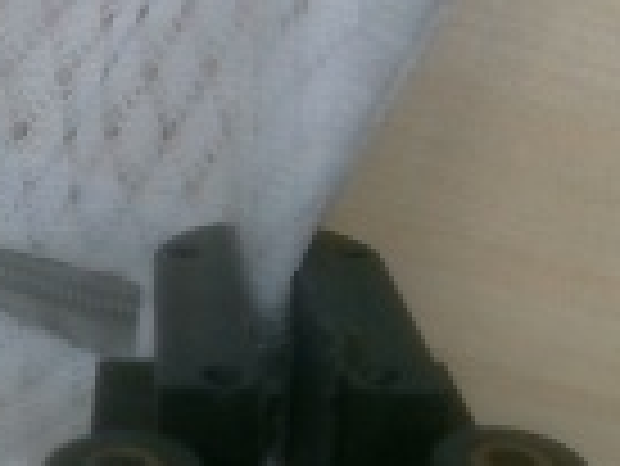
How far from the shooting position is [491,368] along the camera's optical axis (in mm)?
153

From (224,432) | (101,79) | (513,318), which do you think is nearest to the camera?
(224,432)

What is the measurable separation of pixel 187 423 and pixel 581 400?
93mm

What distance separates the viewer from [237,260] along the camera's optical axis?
3.88 inches

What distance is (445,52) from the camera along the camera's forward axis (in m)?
0.15

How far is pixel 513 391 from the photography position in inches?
6.05

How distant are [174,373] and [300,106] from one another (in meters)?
0.04

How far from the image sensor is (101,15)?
0.387 ft

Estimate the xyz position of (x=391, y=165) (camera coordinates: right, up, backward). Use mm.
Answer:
(11, 10, -149)

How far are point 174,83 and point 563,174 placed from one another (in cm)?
6.3

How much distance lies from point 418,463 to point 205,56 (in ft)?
0.20

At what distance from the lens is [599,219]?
0.15 metres

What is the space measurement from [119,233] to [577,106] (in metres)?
0.07

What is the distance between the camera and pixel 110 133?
119 mm

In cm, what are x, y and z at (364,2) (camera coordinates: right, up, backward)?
(0.6, 2.5, -10.9)

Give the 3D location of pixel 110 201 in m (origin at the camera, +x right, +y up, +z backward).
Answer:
(-0.025, 0.004, -0.121)

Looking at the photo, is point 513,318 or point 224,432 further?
point 513,318

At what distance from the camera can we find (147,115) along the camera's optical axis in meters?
0.12

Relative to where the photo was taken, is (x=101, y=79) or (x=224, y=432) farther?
(x=101, y=79)

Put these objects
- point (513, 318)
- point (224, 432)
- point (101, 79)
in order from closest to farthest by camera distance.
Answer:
point (224, 432) → point (101, 79) → point (513, 318)

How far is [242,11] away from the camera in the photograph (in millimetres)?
114

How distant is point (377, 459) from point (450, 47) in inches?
3.36
